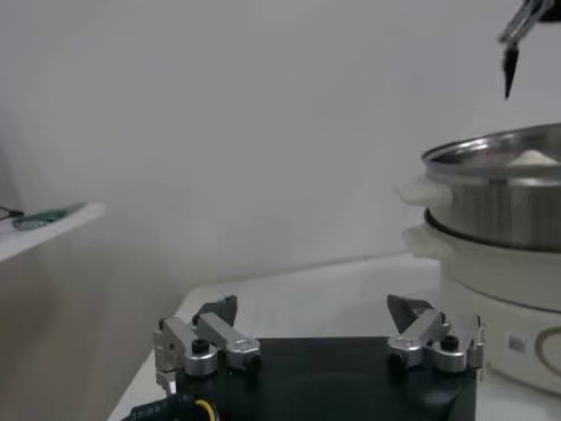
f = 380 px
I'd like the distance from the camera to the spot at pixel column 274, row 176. 0.717 metres
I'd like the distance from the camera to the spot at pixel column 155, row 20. 0.669 metres
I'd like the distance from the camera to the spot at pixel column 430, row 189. 0.376 metres
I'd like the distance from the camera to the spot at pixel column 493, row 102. 0.657 metres
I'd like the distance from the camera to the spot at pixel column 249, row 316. 0.602 metres
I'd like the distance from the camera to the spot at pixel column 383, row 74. 0.661 metres
